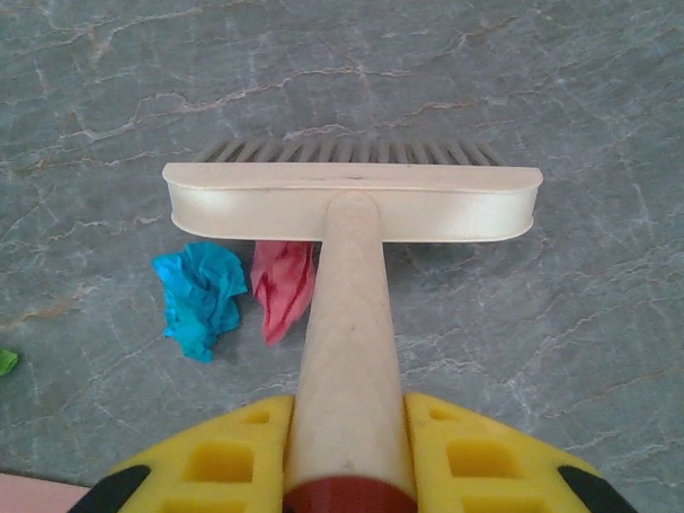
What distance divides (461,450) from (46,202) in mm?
269

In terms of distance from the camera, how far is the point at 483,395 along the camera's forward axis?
0.721 ft

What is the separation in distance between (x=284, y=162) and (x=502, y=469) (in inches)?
5.66

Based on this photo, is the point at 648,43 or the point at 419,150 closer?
the point at 419,150

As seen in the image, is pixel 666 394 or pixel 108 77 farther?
pixel 108 77

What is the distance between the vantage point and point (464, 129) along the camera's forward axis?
25.7 centimetres

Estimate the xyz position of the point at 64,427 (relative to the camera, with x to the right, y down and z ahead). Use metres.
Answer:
(-0.139, 0.086, 0.223)

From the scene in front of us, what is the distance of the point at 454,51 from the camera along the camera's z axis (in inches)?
10.65

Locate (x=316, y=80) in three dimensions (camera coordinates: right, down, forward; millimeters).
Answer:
(-16, -108, 268)

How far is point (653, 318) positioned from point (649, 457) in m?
0.068

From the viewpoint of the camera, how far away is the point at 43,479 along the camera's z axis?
21.7 centimetres

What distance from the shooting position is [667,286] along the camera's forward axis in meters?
0.230

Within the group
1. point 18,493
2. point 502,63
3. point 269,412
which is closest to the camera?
point 269,412

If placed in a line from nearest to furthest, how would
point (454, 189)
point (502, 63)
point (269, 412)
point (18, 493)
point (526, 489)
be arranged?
point (526, 489) → point (269, 412) → point (454, 189) → point (18, 493) → point (502, 63)

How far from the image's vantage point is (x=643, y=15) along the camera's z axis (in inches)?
10.76

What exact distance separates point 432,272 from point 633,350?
0.363 ft

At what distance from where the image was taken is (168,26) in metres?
0.282

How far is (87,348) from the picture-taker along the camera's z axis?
0.232m

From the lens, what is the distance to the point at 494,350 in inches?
8.86

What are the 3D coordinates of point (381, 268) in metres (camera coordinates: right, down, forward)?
(0.012, 0.004, 0.131)

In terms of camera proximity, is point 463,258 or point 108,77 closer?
point 463,258

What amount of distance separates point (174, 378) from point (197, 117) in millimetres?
150

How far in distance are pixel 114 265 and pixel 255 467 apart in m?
0.209
